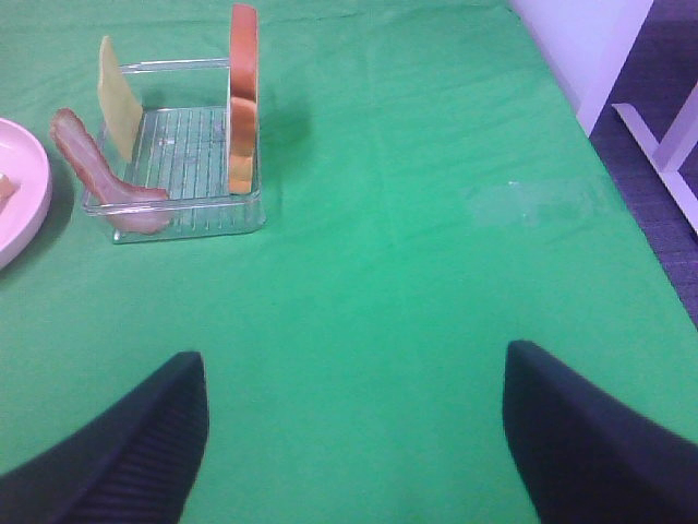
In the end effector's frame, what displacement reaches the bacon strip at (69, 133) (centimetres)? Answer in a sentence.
The hand-frame displacement from the fingertips to the bacon strip at (69, 133) is 19.7 cm to the left, 0.4 cm up and 30.4 cm forward.
